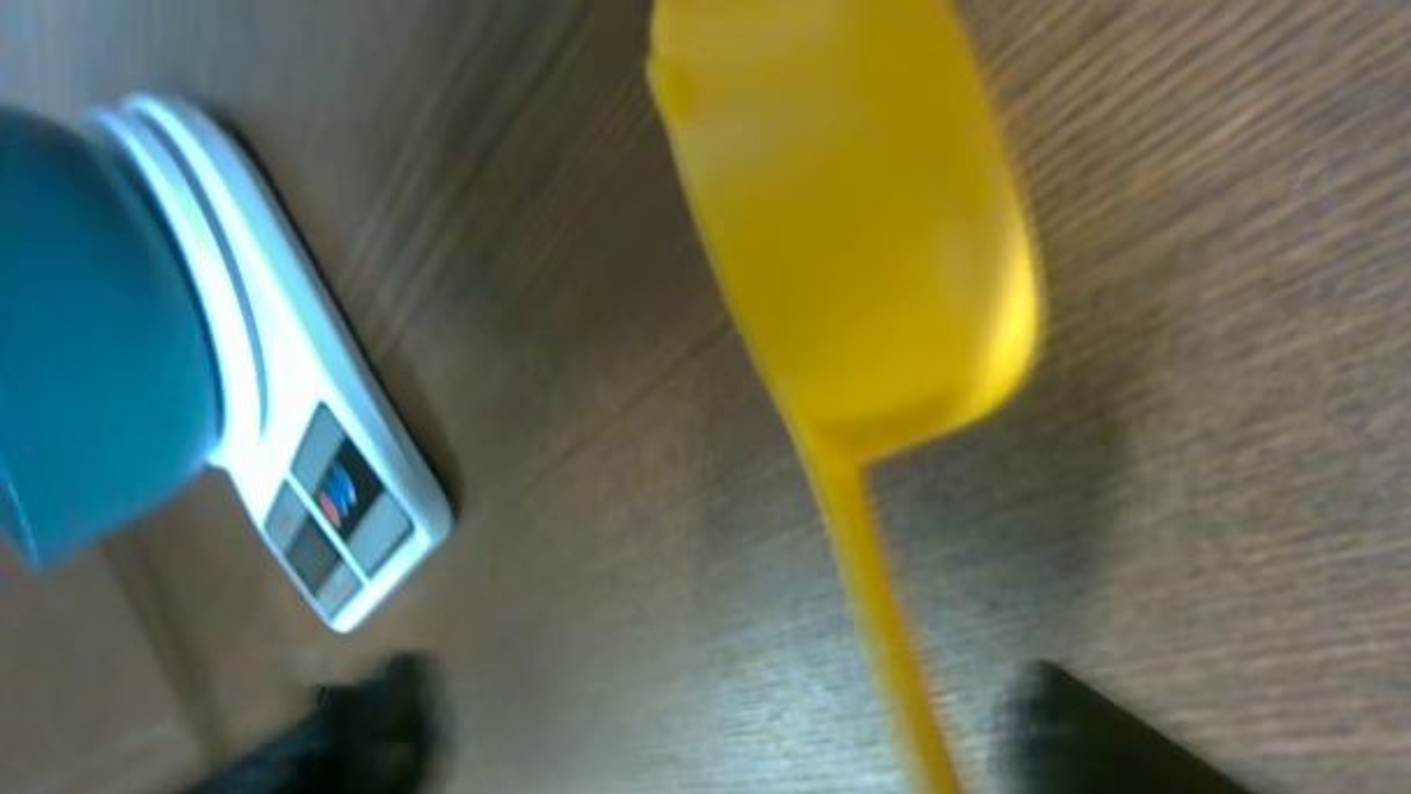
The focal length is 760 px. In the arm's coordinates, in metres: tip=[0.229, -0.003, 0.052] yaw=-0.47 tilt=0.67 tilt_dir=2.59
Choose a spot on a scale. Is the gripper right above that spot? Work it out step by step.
Scale: pixel (316, 453)
Spot straight below the gripper: (949, 504)
Error right in the image ≈ -0.237 m
Error up in the image ≈ -0.051 m (measured in the arm's xy plane; from this camera angle, the point appears above the landing spot)
Image right, in the arm's axes = (cos(yaw), sin(yaw)) = (cos(-0.47), sin(-0.47)) = (0.892, -0.453)
Image up, in the arm's axes = (-sin(yaw), cos(yaw)) = (0.453, 0.892)
Move = error right × image right + error up × image up = -0.237 × (0.892, -0.453) + (-0.051) × (0.453, 0.892) = (-0.235, 0.062) m
Goal = tip + move = (0.229, -0.003) + (-0.235, 0.062) = (-0.006, 0.059) m
Length of the move = √((-0.235)² + 0.062²) = 0.243 m
Lined up (within 0.02 m)? 0.243 ≥ 0.02, so no
